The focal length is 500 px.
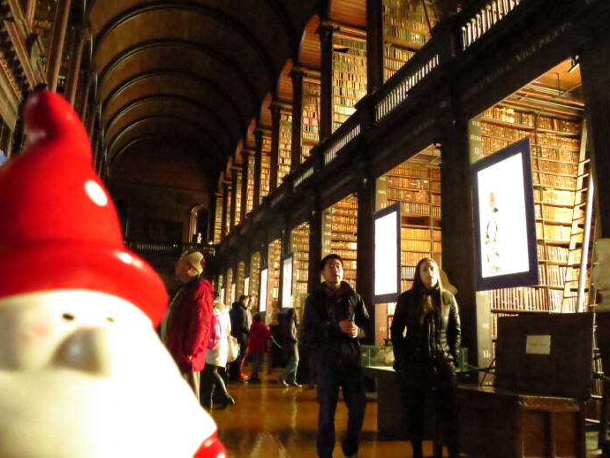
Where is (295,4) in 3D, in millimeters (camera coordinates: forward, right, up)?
(9938, -193, 4485)

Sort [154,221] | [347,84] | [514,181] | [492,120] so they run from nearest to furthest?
[514,181], [492,120], [347,84], [154,221]

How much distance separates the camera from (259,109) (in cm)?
1325

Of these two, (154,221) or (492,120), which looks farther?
(154,221)

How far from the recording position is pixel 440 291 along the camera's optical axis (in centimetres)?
277

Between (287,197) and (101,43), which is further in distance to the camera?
(101,43)

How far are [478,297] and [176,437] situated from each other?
413 centimetres

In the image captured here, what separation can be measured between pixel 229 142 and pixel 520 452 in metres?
15.9

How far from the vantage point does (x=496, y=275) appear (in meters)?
3.89

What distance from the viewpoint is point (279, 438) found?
137 inches

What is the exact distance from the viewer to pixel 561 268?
18.6ft

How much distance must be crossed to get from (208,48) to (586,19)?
12.0 m

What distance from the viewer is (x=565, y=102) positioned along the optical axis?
5757 millimetres

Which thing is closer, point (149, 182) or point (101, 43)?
point (101, 43)

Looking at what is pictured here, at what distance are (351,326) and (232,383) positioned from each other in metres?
5.15

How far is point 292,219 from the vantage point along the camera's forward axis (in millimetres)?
9915

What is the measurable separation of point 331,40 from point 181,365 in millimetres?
6934

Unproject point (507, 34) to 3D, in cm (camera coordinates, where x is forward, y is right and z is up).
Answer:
(415, 169, 163)

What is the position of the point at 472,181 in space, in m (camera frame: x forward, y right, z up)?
(4.28, 1.45, 0.41)

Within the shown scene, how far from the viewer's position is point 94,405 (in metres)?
0.46

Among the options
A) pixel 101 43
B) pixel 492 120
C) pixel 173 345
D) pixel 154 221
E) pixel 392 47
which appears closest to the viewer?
pixel 173 345

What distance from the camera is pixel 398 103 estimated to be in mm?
5864

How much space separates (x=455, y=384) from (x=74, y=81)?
828cm
